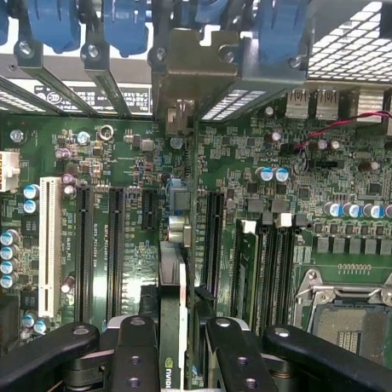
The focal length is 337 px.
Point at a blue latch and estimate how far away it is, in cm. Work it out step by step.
Position in the image: (50, 18)
Opposite edges: (30, 21), (76, 12)
Size in the image = √((76 - 30)² + (21 - 12)²) = 47 px
Physical size ≈ 1.2 cm
Distance from the camera = focal length × physical size / size in the image = 337 × 1.2 / 47 = 8.6 cm
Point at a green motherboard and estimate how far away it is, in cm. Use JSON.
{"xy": [118, 153], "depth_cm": 21.1}
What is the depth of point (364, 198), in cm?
21.5
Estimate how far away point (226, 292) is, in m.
0.218
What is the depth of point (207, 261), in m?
0.216
